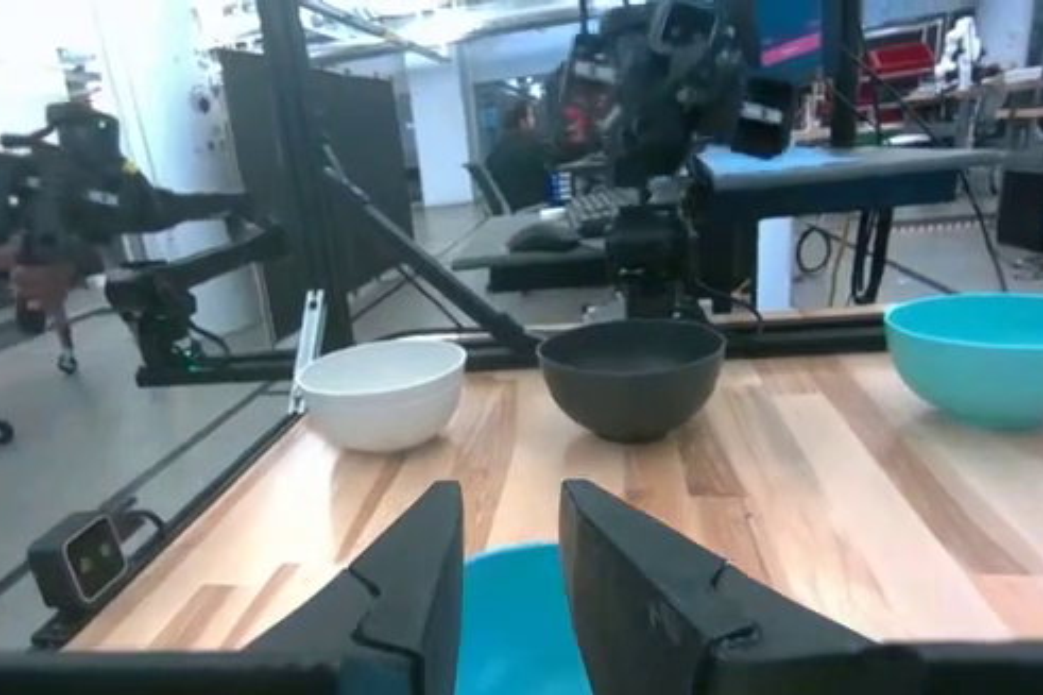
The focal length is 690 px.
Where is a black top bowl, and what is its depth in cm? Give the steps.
Position in the image: (627, 402)
Edges: (546, 381), (714, 381)
Apparent span = 714 - 546 = 168 px
Physical span ≈ 12.6 cm
Distance from the camera = focal length · physical span / apparent span = 690 · 12.6 / 168 = 51.8 cm
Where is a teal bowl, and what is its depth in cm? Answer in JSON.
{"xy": [1005, 358], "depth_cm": 45.8}
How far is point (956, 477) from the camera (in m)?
0.46
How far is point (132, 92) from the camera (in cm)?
389.7
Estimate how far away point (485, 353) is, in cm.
79.0
